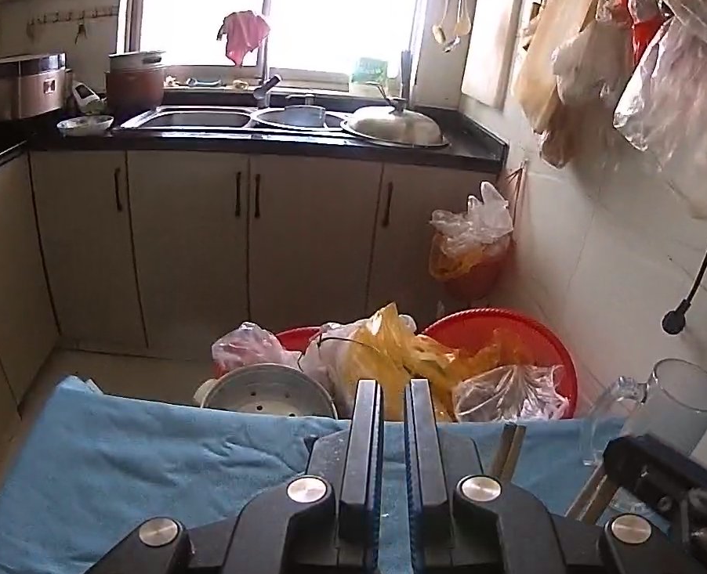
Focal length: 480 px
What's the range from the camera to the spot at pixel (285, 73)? 175.9 centimetres, roughly.
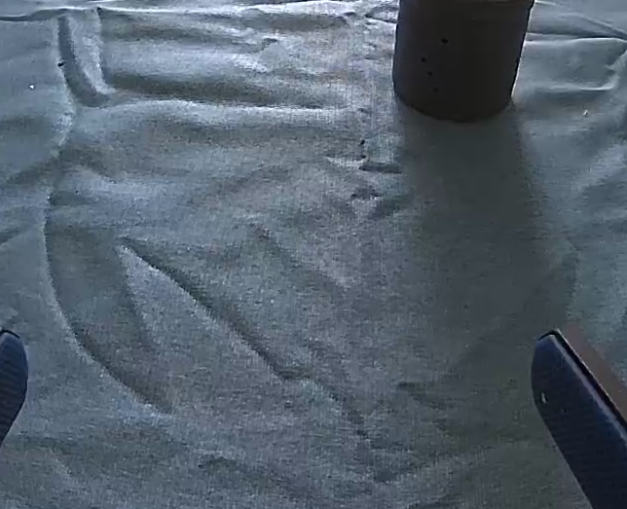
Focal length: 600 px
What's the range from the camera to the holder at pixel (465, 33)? 29.1 centimetres, roughly.
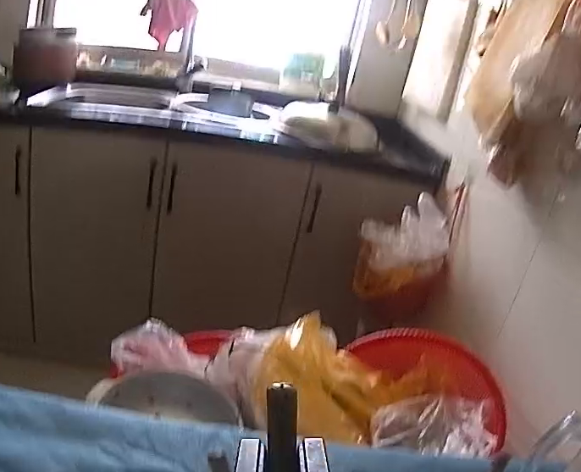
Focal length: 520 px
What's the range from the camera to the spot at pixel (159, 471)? 39.8 centimetres, roughly.
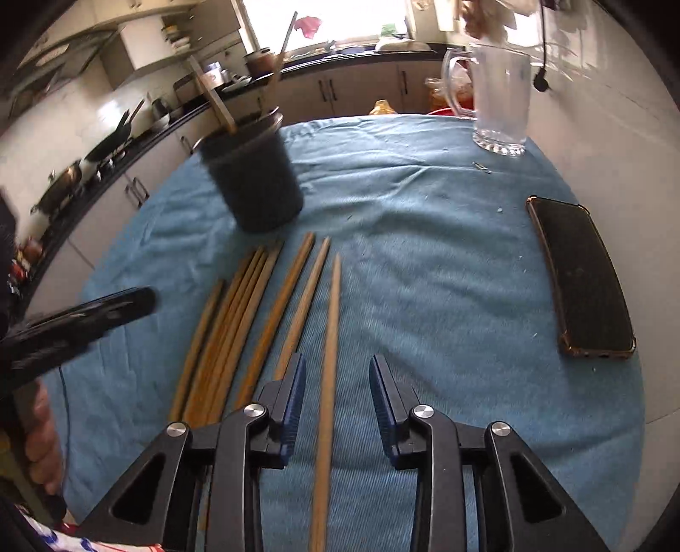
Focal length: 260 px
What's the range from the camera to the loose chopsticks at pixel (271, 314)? 18.0 centimetres, roughly.
